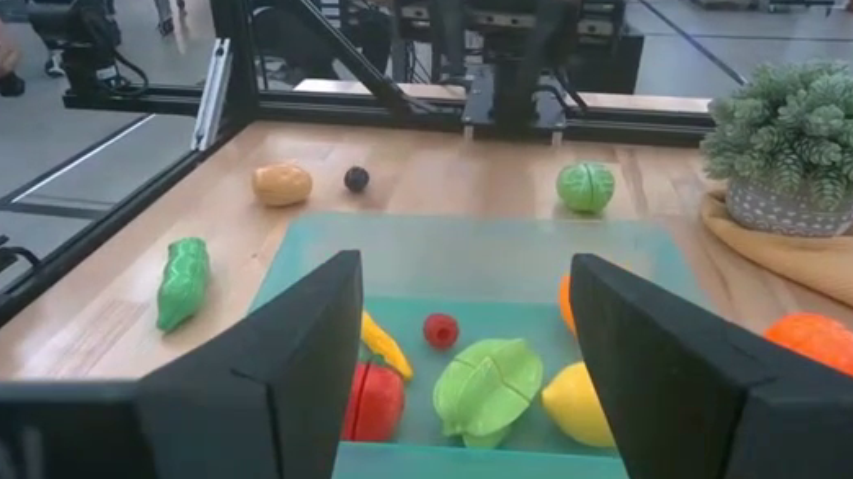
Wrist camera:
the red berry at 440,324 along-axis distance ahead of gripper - 197 mm.
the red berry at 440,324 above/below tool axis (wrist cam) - Down 140 mm.
